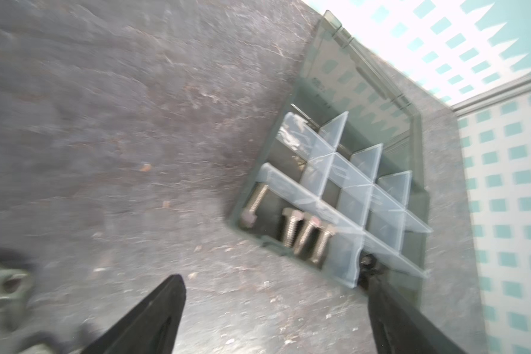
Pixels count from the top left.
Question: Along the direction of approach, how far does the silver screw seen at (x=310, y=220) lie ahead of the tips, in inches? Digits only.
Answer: 6

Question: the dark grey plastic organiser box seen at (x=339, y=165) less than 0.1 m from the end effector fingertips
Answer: No

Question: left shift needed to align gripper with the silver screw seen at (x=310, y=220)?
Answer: No

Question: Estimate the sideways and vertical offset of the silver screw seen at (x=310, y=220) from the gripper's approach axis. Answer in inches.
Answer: right by 2, then down by 3

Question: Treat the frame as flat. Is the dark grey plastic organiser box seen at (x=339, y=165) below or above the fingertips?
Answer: Above

